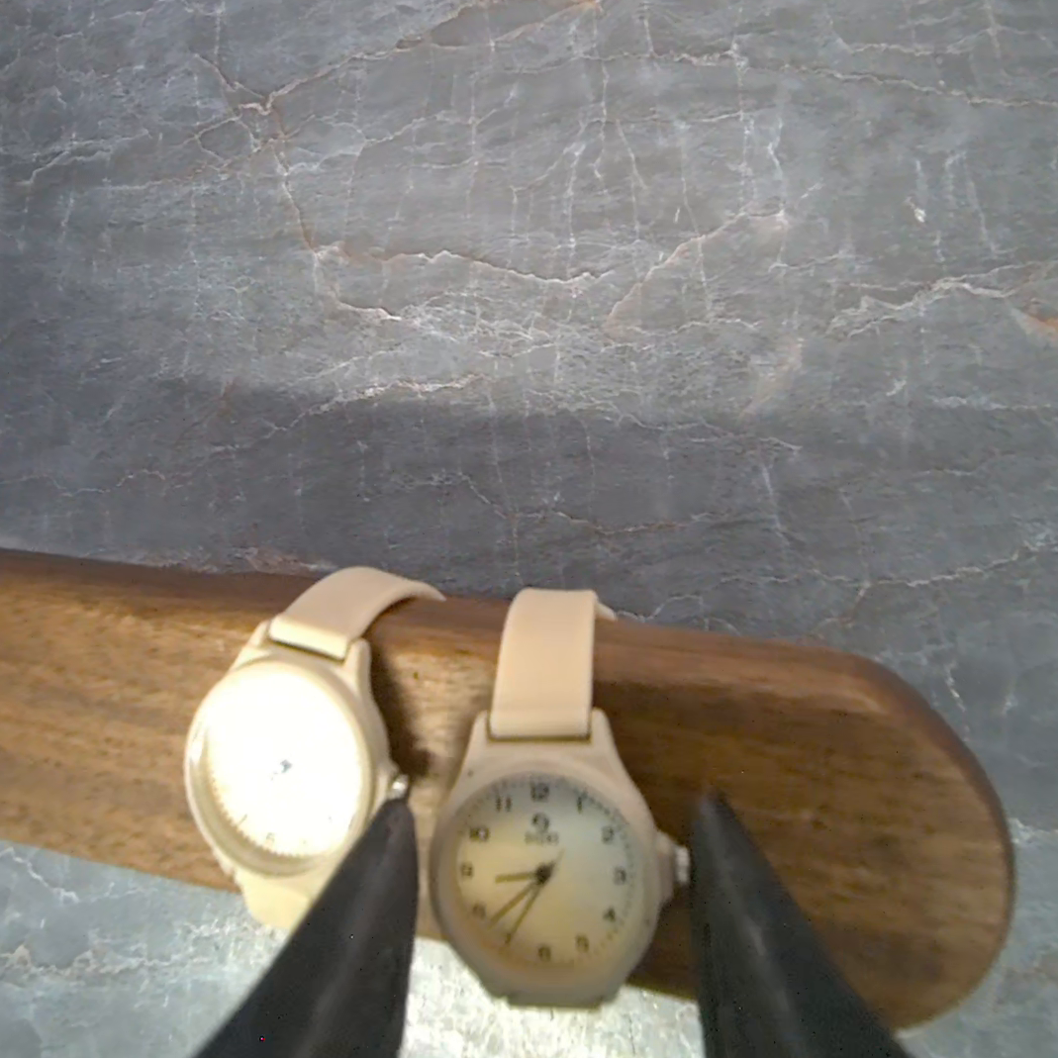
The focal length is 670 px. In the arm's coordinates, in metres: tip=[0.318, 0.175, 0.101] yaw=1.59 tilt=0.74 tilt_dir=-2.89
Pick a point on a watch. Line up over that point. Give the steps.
Watch: at (558, 869)
Going straight down, the gripper lands at: (551, 843)
Error right in the picture ≈ 0.004 m
Error up in the picture ≈ 0.000 m
Picture right, in the arm's axes = (cos(yaw), sin(yaw)) = (cos(1.59), sin(1.59)) = (-0.019, 1.000)
Picture up, in the arm's axes = (-sin(yaw), cos(yaw)) = (-1.000, -0.019)
Move = error right · picture right + error up · picture up = 0.004 · (-0.019, 1.000) + 0.000 · (-1.000, -0.019) = (0.000, 0.004) m
New position = tip + move = (0.318, 0.175) + (0.000, 0.004) = (0.318, 0.179) m
Length of the move = √(0.000² + 0.004²) = 0.004 m
Lined up before the move (within 0.02 m)? 0.004 < 0.02, so yes
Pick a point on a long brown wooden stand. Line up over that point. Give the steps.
Long brown wooden stand: at (24, 675)
Going straight down, the gripper lands at: (551, 843)
Error right in the picture ≈ -0.098 m
Error up in the picture ≈ 0.020 m
Picture right, in the arm's axes = (cos(yaw), sin(yaw)) = (cos(1.59), sin(1.59)) = (-0.019, 1.000)
Picture up, in the arm's axes = (-sin(yaw), cos(yaw)) = (-1.000, -0.019)
Move = error right · picture right + error up · picture up = -0.098 · (-0.019, 1.000) + 0.020 · (-1.000, -0.019) = (-0.018, -0.098) m
New position = tip + move = (0.318, 0.175) + (-0.018, -0.098) = (0.300, 0.077) m
Length of the move = √((-0.018)² + (-0.098)²) = 0.100 m
Lined up before the move (within 0.02 m)? 0.100 ≥ 0.02, so no
